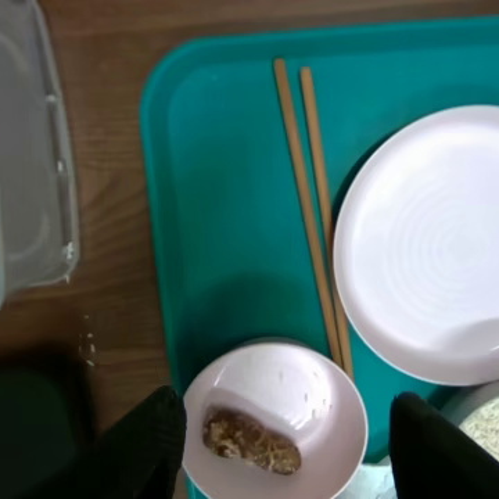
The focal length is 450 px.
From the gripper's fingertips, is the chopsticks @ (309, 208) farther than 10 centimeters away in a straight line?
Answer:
yes
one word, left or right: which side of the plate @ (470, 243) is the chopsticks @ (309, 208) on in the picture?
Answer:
left
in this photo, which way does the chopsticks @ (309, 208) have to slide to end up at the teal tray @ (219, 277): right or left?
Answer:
left
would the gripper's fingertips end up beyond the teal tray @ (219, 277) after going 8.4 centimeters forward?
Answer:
no
